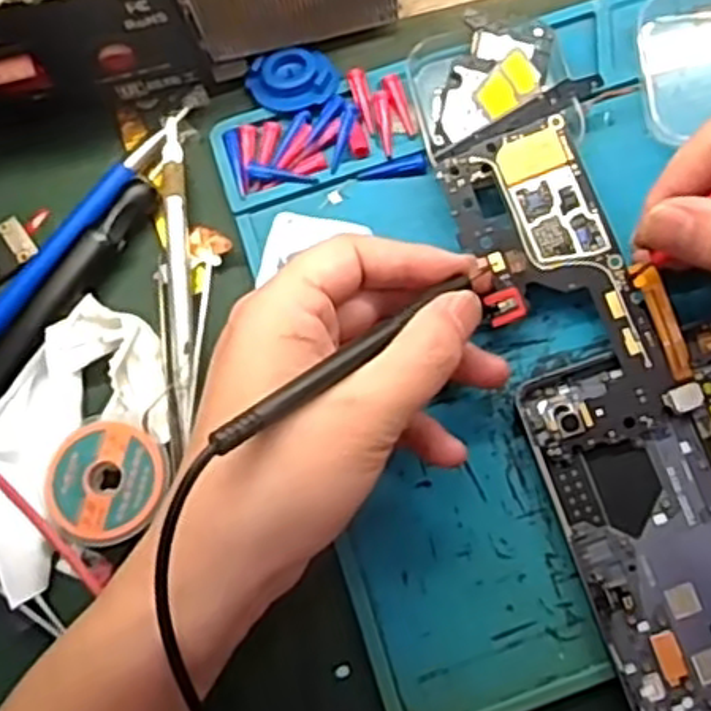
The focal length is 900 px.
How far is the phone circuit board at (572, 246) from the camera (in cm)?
33.8
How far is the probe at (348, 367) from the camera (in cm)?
29.4
